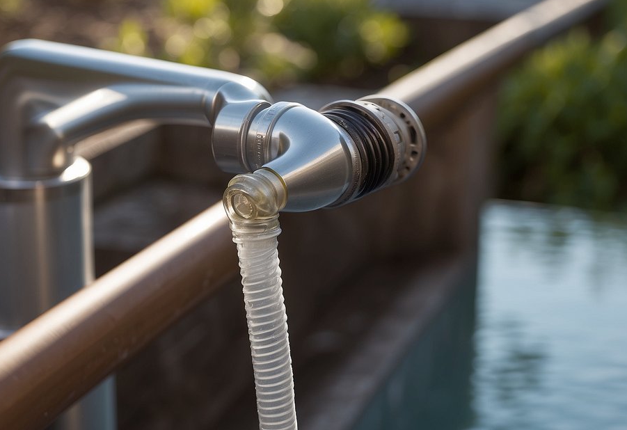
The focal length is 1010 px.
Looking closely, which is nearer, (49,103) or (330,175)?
(330,175)

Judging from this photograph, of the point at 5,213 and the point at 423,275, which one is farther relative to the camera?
the point at 423,275

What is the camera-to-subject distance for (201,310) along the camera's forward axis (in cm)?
229

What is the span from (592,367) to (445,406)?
1.24 feet

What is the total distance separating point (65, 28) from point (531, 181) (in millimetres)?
2354

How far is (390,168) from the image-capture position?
94cm

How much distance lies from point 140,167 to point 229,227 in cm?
157

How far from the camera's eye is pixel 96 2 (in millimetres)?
4785

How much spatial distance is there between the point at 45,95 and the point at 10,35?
2831 millimetres

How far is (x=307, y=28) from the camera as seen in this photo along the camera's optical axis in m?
4.01

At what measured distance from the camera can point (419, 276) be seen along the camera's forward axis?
3026 millimetres

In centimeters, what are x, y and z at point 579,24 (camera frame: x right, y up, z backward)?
(163, 118, -624)

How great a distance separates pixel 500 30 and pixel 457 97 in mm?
605

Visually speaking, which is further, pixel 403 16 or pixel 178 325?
pixel 403 16

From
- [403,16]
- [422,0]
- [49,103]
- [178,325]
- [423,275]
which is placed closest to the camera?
[49,103]

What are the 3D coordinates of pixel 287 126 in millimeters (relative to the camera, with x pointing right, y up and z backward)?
(-23, 78, -890)

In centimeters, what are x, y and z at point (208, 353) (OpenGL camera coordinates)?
(-24, -32, -234)

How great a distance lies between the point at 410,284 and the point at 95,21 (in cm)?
208

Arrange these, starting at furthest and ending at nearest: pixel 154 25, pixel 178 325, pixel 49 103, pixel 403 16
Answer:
pixel 403 16
pixel 154 25
pixel 178 325
pixel 49 103

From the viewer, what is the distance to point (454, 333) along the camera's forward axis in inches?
104

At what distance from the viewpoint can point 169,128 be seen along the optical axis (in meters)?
2.54

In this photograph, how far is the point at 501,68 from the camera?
6.73 ft

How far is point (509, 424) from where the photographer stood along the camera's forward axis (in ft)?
7.13
